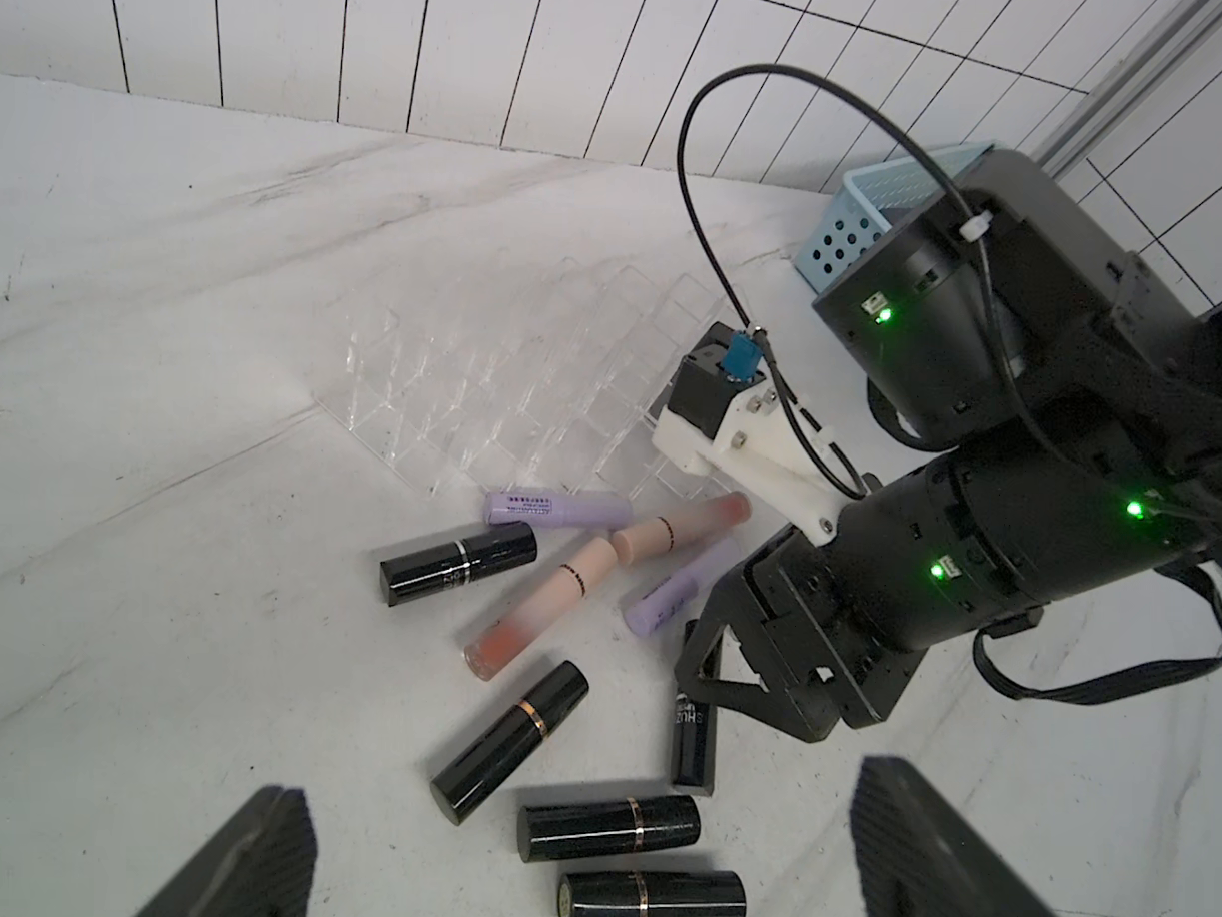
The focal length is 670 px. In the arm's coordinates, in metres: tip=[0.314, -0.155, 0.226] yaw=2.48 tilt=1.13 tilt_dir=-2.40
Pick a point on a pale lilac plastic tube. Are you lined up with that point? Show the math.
Pale lilac plastic tube: at (654, 607)
Where the gripper would land if lowered straight down: (351, 897)
Gap right in the picture ≈ 0.131 m
Gap up in the picture ≈ 0.118 m
Picture right, in the arm's axes = (cos(yaw), sin(yaw)) = (cos(2.48), sin(2.48)) = (-0.789, 0.614)
Picture up, in the arm's axes = (-sin(yaw), cos(yaw)) = (-0.614, -0.789)
Move = gap right * picture right + gap up * picture up = 0.131 * (-0.789, 0.614) + 0.118 * (-0.614, -0.789) = (-0.176, -0.013) m
Goal = tip + move = (0.314, -0.155) + (-0.176, -0.013) = (0.138, -0.168) m
Length of the move = sqrt((-0.176)^2 + (-0.013)^2) = 0.176 m
Lined up (within 0.02 m)? 0.176 >= 0.02, so no
